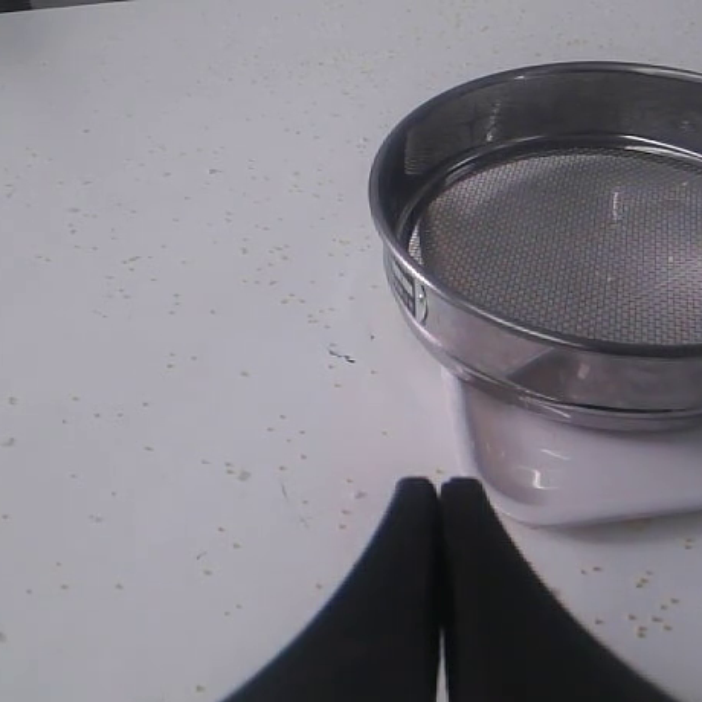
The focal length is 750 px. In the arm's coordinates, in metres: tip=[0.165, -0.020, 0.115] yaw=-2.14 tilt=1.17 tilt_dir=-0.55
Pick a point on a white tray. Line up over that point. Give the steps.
White tray: at (672, 464)
Going straight down, the gripper lands: below the image
Error right in the image ≈ 0.086 m
Error up in the image ≈ 0.104 m
Image right, in the arm's axes = (cos(yaw), sin(yaw)) = (cos(-2.14), sin(-2.14)) = (-0.539, -0.842)
Image up, in the arm's axes = (-sin(yaw), cos(yaw)) = (0.842, -0.539)
Move = error right × image right + error up × image up = 0.086 × (-0.539, -0.842) + 0.104 × (0.842, -0.539) = (0.041, -0.128) m
Target = tip + move = (0.165, -0.020) + (0.041, -0.128) = (0.206, -0.148) m
Distance to move = √(0.041² + (-0.128)²) = 0.134 m
Lined up to begin with (within 0.02 m)? 0.134 ≥ 0.02, so no
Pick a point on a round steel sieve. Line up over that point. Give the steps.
Round steel sieve: at (631, 244)
Going straight down, the gripper lands: below the image
Error right in the image ≈ 0.090 m
Error up in the image ≈ 0.218 m
Image right, in the arm's axes = (cos(yaw), sin(yaw)) = (cos(-2.14), sin(-2.14)) = (-0.539, -0.842)
Image up, in the arm's axes = (-sin(yaw), cos(yaw)) = (0.842, -0.539)
Move = error right × image right + error up × image up = 0.090 × (-0.539, -0.842) + 0.218 × (0.842, -0.539) = (0.135, -0.193) m
Target = tip + move = (0.165, -0.020) + (0.135, -0.193) = (0.300, -0.213) m
Distance to move = √(0.135² + (-0.193)²) = 0.236 m
Lined up to begin with (within 0.02 m)? 0.236 ≥ 0.02, so no
